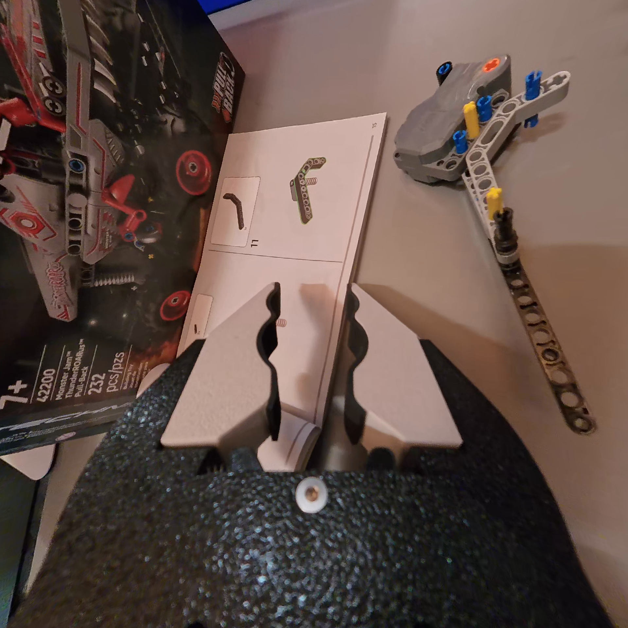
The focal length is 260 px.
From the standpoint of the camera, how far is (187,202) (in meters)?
0.190

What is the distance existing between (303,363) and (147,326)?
0.360 feet

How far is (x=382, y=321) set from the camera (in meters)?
0.105

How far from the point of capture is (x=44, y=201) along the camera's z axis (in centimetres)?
12.3

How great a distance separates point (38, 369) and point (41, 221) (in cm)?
7.2

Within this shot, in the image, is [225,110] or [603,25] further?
[225,110]

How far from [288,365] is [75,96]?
0.570 feet

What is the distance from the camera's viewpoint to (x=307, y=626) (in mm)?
37

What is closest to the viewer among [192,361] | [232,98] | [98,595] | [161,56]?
[98,595]

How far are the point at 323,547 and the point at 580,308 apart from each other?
5.84 inches

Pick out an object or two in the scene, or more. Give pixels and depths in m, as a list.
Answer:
- table (425,305): 0.146 m
- instruction booklet (295,203): 0.183 m

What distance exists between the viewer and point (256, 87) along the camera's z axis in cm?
21.0

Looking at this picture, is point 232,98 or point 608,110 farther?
point 232,98

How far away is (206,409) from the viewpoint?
0.230 feet

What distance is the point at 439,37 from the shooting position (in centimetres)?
15.8

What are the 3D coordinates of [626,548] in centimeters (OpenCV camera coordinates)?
(12.7, 9.5, 10.7)

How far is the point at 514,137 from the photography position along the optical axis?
0.137 meters

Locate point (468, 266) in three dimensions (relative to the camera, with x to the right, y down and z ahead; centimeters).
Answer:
(8.2, -2.5, 14.0)
